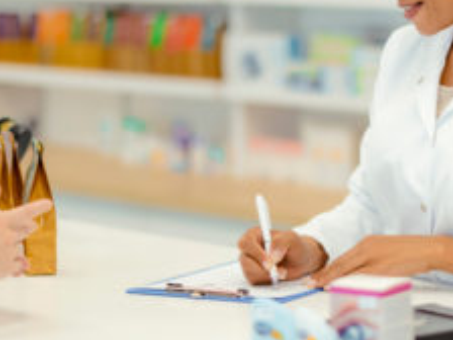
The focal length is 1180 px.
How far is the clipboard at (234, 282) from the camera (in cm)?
196.1
